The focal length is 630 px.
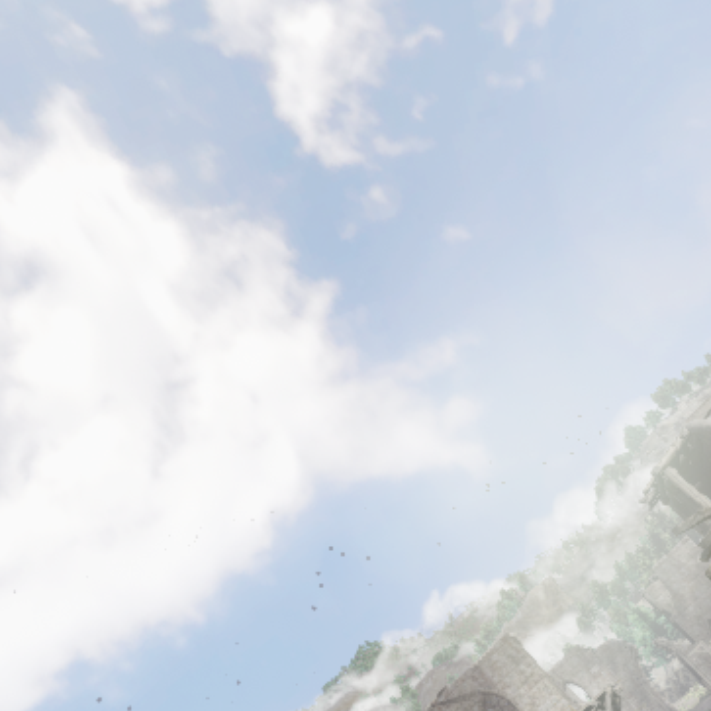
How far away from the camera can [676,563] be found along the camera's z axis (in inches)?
1956

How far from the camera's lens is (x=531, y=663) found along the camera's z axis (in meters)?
29.5

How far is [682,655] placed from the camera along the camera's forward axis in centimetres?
4604

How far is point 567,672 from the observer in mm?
49009

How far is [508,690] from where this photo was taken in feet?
96.1

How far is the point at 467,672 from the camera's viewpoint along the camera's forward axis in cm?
3056

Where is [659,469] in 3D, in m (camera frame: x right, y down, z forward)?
(12.77, 4.92, 25.32)

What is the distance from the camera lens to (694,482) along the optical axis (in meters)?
30.4

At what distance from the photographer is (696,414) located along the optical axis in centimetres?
2557

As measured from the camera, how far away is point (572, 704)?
1159 inches

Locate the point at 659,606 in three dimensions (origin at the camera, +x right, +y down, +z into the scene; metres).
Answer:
(27.05, 22.48, 51.81)
